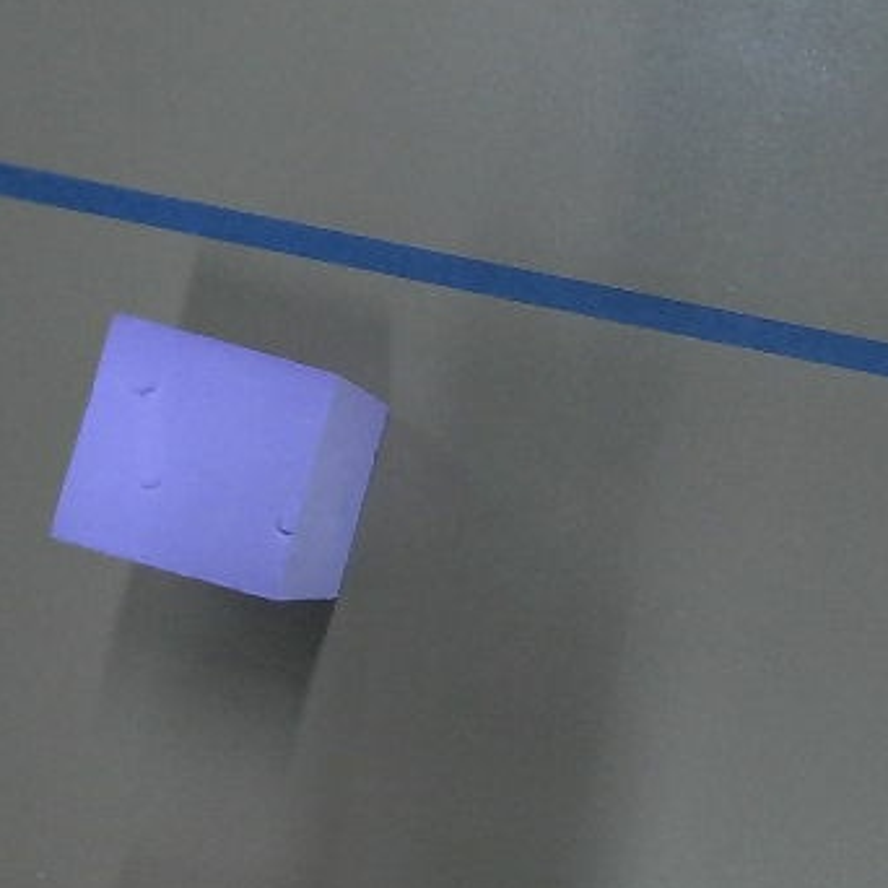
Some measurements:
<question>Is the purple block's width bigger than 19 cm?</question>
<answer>nope</answer>
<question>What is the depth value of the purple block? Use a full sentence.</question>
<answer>The purple block is at a depth of 30.7 cm.</answer>
